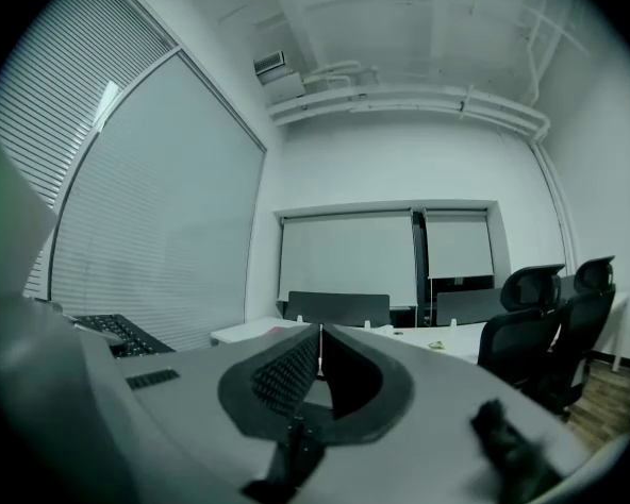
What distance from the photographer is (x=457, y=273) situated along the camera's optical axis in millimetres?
1126

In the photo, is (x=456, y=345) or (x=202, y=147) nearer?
(x=456, y=345)

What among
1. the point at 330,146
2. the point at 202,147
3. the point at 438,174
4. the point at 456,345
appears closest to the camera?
the point at 456,345

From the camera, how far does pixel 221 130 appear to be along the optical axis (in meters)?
0.914

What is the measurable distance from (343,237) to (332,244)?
0.113m

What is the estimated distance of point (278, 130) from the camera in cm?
159.4

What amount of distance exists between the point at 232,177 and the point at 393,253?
4.659ft

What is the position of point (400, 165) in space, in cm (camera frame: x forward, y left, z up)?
(127.2, -79.5, 80.6)

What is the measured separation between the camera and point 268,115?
1.401m

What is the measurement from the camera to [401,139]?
1.319m

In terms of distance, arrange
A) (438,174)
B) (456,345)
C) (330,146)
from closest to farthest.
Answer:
(456,345), (438,174), (330,146)

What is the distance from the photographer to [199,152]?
78.8cm

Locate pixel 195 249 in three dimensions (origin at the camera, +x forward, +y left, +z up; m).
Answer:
(0.814, 0.691, 0.011)

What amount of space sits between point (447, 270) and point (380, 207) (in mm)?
825

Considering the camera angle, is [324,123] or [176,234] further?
[324,123]

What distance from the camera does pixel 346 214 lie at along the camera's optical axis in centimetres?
147.0

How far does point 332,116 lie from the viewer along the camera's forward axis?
1.660 metres

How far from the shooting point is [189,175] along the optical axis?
2.471ft

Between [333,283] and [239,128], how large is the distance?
61.44 inches

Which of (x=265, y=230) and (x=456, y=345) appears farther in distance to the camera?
(x=265, y=230)

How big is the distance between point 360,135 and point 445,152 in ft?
2.979

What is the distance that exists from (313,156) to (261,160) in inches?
22.01

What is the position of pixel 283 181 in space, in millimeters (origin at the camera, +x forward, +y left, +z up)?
(1612, 338, 752)
